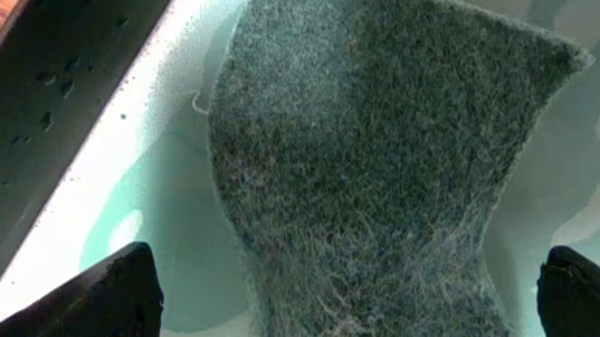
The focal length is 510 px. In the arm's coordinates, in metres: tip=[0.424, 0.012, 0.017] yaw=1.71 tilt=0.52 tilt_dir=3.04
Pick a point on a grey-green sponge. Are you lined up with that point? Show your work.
Grey-green sponge: at (369, 171)
Spot straight below the gripper: (344, 273)
Offset right in the picture: about 0.003 m
Offset up in the picture: about 0.020 m
Picture right, in the arm's axes = (cos(yaw), sin(yaw)) = (cos(1.71), sin(1.71)) = (-0.139, 0.990)
Picture up, in the arm's axes = (-sin(yaw), cos(yaw)) = (-0.990, -0.139)
Move = offset right * picture right + offset up * picture up = 0.003 * (-0.139, 0.990) + 0.020 * (-0.990, -0.139) = (-0.020, 0.000) m
New position = tip + move = (0.424, 0.012) + (-0.020, 0.000) = (0.404, 0.012) m
Distance to move = sqrt((-0.020)^2 + 0.000^2) = 0.02000 m
Lined up (within 0.02 m)? 0.02000 >= 0.02, so no
